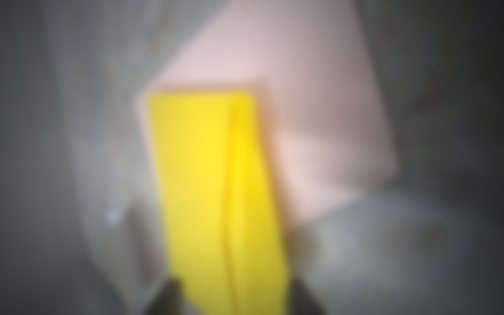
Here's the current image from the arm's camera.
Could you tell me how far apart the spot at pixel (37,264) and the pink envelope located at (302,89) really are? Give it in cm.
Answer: approximately 68.9cm
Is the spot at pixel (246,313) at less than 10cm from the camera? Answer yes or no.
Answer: no
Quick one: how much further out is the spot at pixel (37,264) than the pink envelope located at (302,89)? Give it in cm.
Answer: approximately 33.5cm
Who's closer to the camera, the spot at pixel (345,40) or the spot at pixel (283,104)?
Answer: the spot at pixel (345,40)
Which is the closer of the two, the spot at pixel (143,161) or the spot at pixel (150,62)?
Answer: the spot at pixel (150,62)
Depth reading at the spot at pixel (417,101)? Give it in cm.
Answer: approximately 10.7cm
